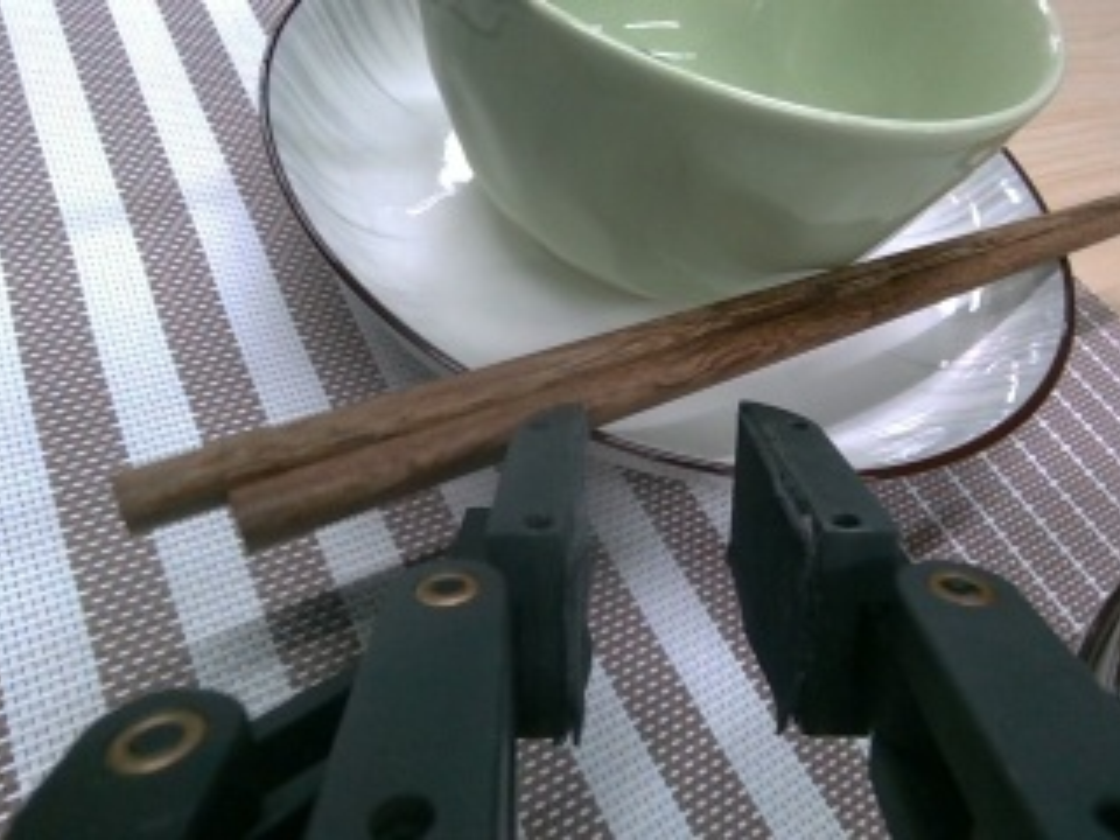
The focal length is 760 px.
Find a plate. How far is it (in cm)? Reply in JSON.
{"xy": [929, 383], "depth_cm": 16.6}
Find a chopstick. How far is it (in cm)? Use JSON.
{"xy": [306, 470], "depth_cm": 8.4}
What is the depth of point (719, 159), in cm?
10.8
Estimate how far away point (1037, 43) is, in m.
0.139
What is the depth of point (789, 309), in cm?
12.6
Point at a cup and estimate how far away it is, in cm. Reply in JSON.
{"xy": [708, 141], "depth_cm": 10.6}
